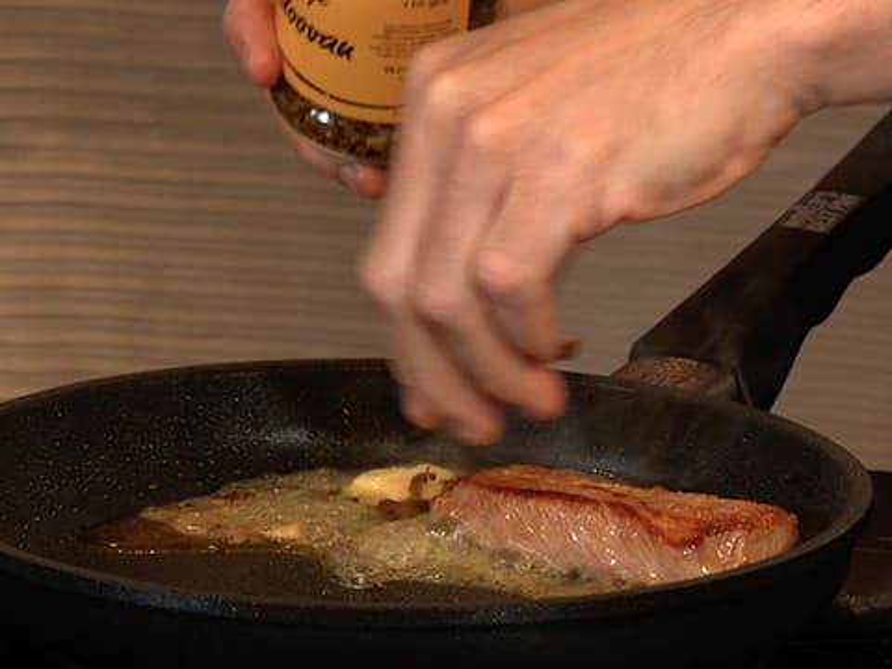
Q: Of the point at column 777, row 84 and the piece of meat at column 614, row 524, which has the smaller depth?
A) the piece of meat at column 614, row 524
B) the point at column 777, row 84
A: B
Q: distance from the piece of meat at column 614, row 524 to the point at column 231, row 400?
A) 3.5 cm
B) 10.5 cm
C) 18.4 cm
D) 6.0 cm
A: C
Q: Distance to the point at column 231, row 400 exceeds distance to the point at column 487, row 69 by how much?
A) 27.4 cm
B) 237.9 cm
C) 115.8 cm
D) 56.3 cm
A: A
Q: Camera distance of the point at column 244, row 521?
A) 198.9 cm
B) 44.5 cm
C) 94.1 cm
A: C
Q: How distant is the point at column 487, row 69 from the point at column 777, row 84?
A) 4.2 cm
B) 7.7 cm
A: B
